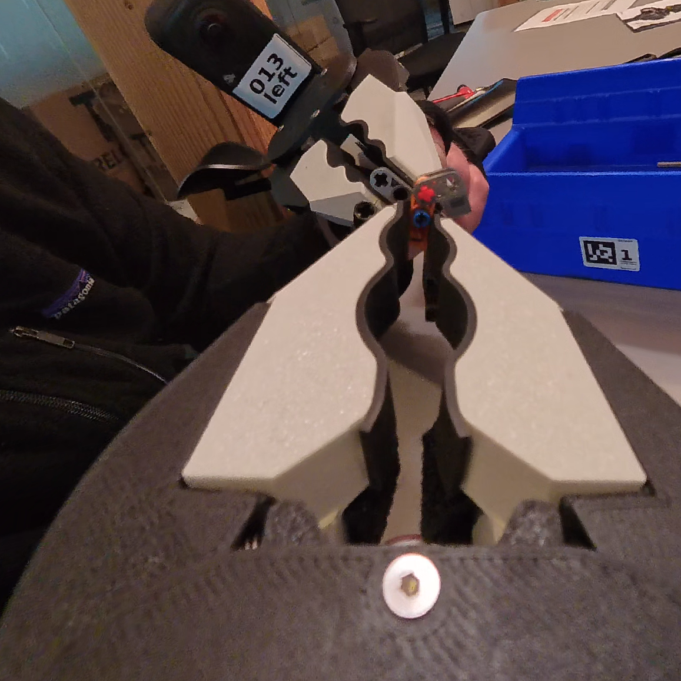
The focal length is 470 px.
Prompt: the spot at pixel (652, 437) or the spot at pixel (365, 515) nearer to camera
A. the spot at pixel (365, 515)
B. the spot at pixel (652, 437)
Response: B

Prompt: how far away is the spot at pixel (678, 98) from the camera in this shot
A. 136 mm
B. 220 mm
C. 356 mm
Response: C

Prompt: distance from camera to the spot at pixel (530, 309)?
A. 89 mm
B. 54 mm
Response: A

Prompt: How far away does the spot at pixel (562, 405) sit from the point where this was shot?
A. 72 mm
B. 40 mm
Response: A

